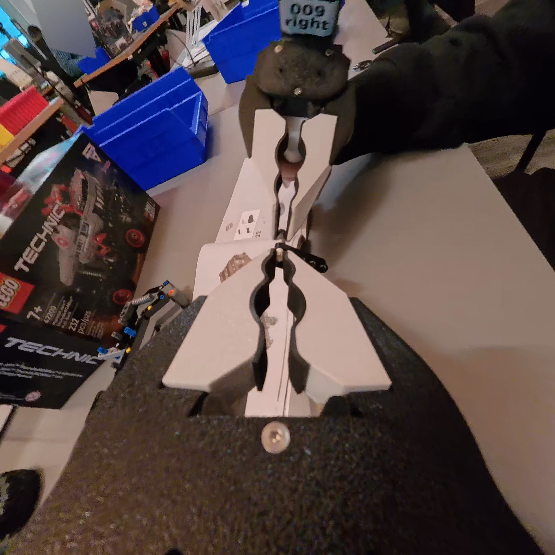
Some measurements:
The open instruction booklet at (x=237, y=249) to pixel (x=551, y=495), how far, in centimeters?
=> 27.7 cm.
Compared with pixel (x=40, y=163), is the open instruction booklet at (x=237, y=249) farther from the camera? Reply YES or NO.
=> NO.
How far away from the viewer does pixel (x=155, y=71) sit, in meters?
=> 3.129 m.
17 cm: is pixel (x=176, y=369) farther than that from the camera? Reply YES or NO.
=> NO.
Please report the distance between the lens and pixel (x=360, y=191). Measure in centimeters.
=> 27.3 cm.
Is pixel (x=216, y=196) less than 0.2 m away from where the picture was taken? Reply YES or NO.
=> NO.
